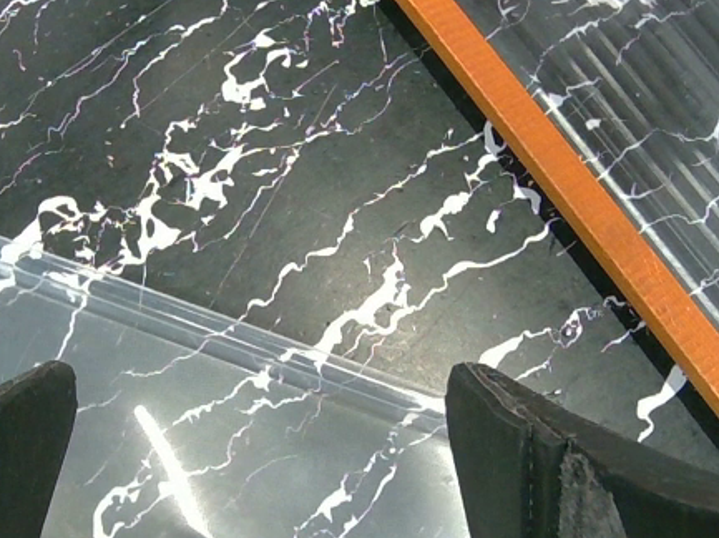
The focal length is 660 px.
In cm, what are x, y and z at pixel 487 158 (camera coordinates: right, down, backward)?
(6.1, -5.3, -32.4)

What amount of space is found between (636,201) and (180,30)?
241 millimetres

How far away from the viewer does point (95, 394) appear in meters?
0.302

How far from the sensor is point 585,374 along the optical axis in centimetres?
30.7

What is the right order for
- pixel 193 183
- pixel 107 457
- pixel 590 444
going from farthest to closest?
pixel 193 183 → pixel 107 457 → pixel 590 444

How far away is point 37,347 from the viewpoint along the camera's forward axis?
0.306 metres

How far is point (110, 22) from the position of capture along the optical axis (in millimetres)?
336

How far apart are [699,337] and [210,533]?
0.231 metres

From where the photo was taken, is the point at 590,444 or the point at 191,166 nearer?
the point at 590,444

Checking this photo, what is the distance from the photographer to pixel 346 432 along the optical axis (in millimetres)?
301

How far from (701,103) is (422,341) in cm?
17.5

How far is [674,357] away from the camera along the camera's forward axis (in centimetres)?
28.8

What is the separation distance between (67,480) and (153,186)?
149mm

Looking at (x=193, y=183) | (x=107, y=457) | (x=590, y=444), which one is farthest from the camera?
(x=193, y=183)

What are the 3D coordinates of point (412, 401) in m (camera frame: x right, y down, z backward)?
(0.024, 0.061, -0.303)

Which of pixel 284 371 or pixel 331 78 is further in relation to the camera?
pixel 331 78

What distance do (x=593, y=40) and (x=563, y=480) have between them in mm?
293

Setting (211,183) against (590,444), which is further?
(211,183)

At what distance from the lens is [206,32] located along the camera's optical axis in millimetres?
335

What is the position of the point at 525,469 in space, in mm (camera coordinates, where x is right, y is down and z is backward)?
(26, 32, -105)

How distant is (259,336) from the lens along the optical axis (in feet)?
1.008

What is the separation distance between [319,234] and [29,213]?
148 millimetres

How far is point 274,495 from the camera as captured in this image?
0.295 m
